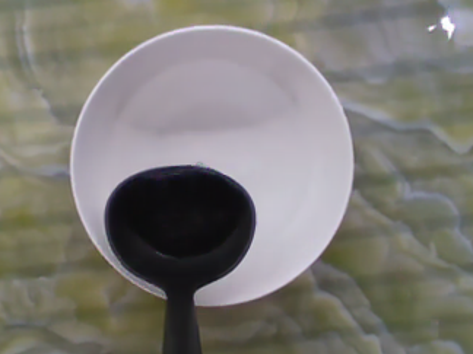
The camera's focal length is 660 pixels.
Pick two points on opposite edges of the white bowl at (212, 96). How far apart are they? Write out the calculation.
True size ≈ 18.2 cm
Edges: (70, 166), (352, 166)
Size in pixels = 352 - 70 = 282 px
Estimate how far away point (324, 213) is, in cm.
44.9
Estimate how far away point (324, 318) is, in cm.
53.1
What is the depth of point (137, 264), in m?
0.321
